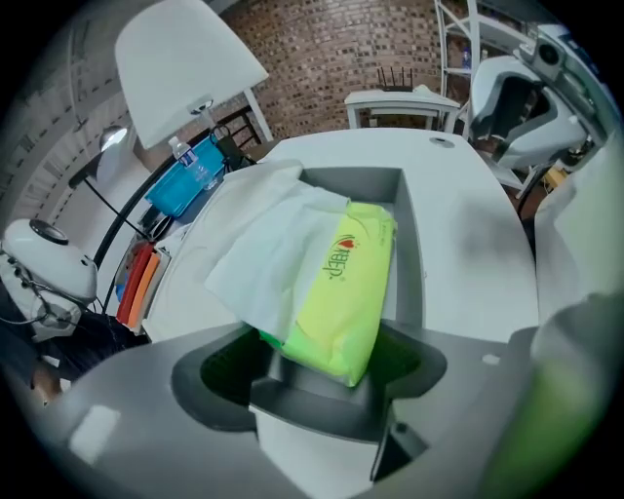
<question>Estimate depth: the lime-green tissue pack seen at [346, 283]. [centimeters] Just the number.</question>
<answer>9.8</answer>
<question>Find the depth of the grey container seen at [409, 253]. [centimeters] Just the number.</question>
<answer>11.1</answer>
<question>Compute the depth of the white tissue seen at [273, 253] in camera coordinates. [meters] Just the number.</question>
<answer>0.105</answer>
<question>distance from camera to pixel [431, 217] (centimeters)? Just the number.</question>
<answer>16.3</answer>
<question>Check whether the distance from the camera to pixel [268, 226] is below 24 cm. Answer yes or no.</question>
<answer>Yes.</answer>
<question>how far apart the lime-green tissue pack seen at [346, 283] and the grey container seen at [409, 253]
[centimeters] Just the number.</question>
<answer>6.4</answer>
